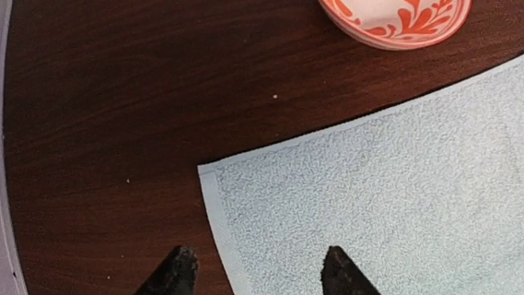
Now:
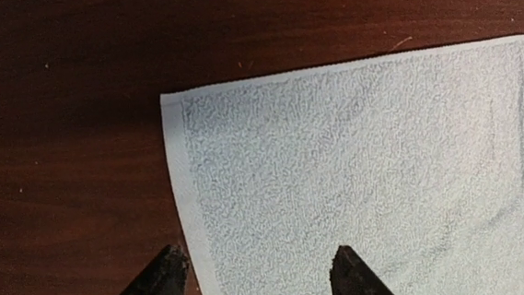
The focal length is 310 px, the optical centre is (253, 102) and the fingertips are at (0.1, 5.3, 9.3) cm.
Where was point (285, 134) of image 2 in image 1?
[303, 187]
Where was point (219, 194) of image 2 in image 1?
[254, 241]
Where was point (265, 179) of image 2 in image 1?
[291, 226]
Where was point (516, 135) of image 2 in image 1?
out of view
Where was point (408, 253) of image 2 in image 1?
[443, 287]
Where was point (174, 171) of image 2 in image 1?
[215, 226]
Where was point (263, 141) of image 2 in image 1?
[285, 195]
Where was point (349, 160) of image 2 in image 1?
[365, 206]
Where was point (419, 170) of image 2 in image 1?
[438, 206]
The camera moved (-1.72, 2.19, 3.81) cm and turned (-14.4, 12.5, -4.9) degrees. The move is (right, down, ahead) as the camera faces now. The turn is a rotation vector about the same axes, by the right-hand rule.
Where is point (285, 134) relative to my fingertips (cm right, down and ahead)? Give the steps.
In image 1: (303, 187)
Lens distortion: too large to triangulate
Depth by eye ≈ 18.1 cm
Right of the camera = (x − centre x) × depth / focal length = (285 − 253) × 18.1 / 310 = 1.9 cm
Down from the camera = (y − centre y) × depth / focal length = (134 − 102) × 18.1 / 310 = 1.9 cm
From the fingertips = (right, down, depth) − fingertips = (1.9, 1.9, 18.1) − (0.1, 5.3, 9.3) = (1.8, -3.4, 8.8) cm
Between the fingers? no
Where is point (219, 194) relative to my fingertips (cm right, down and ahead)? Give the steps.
In image 1: (254, 241)
Lens distortion: too large to triangulate
Depth by eye ≈ 17.8 cm
Right of the camera = (x − centre x) × depth / focal length = (219 − 253) × 17.8 / 310 = -2.0 cm
Down from the camera = (y − centre y) × depth / focal length = (194 − 102) × 17.8 / 310 = 5.3 cm
From the fingertips = (right, down, depth) − fingertips = (-2.0, 5.3, 17.8) − (0.1, 5.3, 9.3) = (-2.1, 0.0, 8.5) cm
Between the fingers? no
